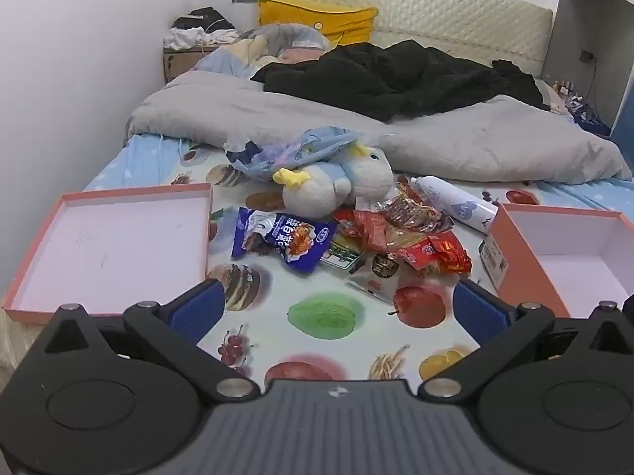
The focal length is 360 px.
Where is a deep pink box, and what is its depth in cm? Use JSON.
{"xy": [576, 254], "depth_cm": 63.4}
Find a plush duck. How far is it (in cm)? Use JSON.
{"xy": [341, 183], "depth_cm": 61.5}
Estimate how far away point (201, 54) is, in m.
1.664
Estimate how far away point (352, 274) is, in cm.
54.1
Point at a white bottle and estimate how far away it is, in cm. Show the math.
Pixel: (458, 204)
Opposite edges: (445, 213), (458, 187)
Span in pixels = √((458 - 445)² + (213 - 187)²) = 29 px
Real span ≈ 6.0 cm
Distance = focal length · real span / span in pixels = 360 · 6.0 / 29 = 74.5 cm
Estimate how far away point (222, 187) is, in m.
0.712
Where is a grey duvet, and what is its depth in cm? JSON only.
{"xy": [388, 126], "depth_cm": 85.3}
